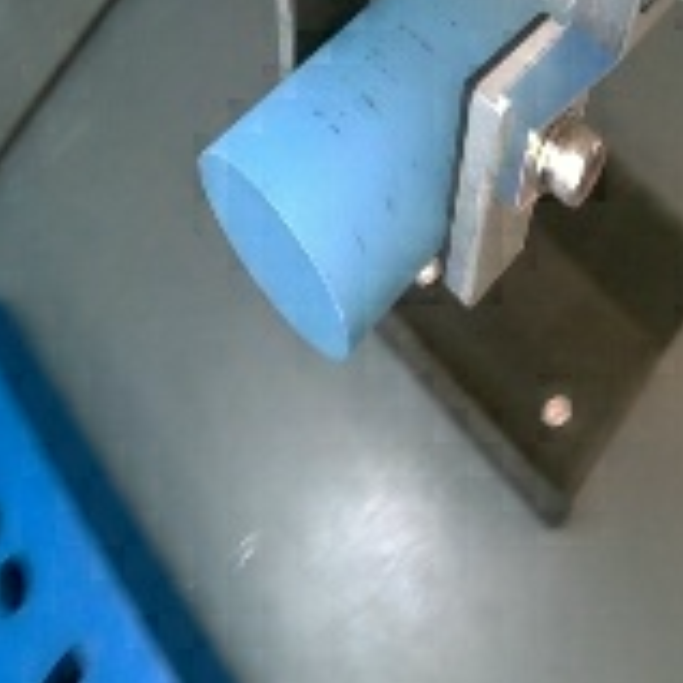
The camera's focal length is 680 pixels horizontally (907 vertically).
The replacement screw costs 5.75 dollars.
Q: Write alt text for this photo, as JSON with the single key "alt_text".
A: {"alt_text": "Close-up of a light-blue cylindrical piece beside a metal bracket and screw, above a grey surface."}
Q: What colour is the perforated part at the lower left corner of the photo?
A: Bright blue
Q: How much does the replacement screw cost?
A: 5.75 dollars
Q: Give me the range from the camera to point <444, 642>. (in inches)
A: Roughly 11.8 inches.
Q: Camera distance of point <500, 607>, in inches?
A: It's 11.7 inches away.
Q: Quick one: point <45, 208> or the smooth light-blue oval peg at <367, 143>, which is farther out from the camera?
A: Point <45, 208> is the farther one.
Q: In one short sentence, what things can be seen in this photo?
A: A light-blue cylindrical piece, a metal clamp with a screw, a dark mounting plate, a blue part with holes and a grey surface.
